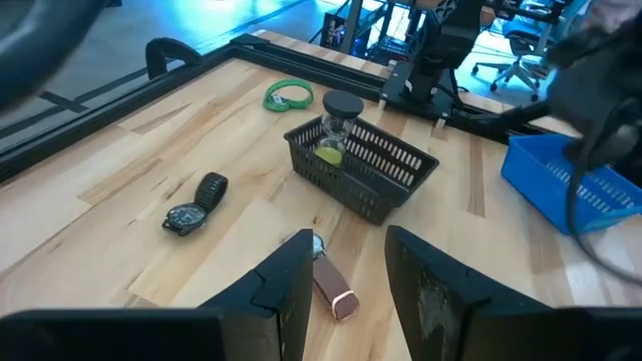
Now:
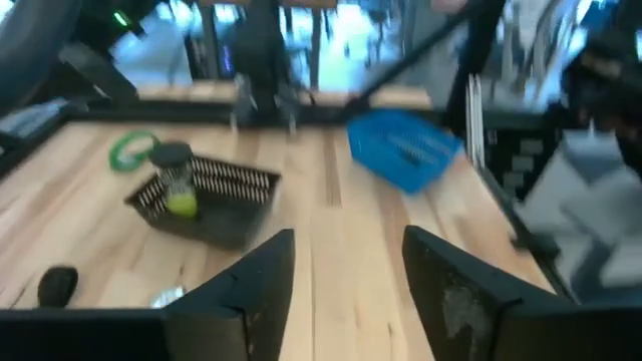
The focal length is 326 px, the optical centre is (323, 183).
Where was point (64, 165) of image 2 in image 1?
[226, 90]
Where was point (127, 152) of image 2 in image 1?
[279, 95]
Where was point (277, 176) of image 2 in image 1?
[434, 162]
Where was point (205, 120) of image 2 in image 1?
[354, 89]
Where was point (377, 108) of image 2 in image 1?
[534, 130]
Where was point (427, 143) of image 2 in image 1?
[599, 185]
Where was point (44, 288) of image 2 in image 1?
[202, 188]
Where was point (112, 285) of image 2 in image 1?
[251, 209]
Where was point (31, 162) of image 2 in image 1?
[201, 80]
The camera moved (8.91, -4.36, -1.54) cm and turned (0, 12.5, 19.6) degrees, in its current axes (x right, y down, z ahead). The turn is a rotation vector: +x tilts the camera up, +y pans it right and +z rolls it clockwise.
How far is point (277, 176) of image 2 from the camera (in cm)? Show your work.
Same point in image 1: (434, 162)
Lens distortion: small
Corrected for the turn = (434, 162) rotated by (0, -12.5, -19.6) degrees = (348, 140)
Parallax in x = 348 - 277 = 71 px
Pixels from centre = 348 - 323 = 25 px
Depth = (focal length · move right - pixels from centre · move ahead) / parallax = (326 · 8.91 - 25 · (-1.54)) / 71 = (2904.66 - (-38.5)) / 71 = 2943.16 / 71 = 41.5 cm
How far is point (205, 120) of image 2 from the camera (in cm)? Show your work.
Same point in image 1: (354, 89)
Lens distortion: small
Corrected for the turn = (354, 89) rotated by (0, -12.5, -19.6) degrees = (250, 95)
Parallax in x = 250 - 205 = 45 px
Pixels from centre = 250 - 323 = -73 px
Depth = (focal length · move right - pixels from centre · move ahead) / parallax = (326 · 8.91 - (-73) · (-1.54)) / 45 = (2904.66 - 112.42) / 45 = 2792.24 / 45 = 62.0 cm
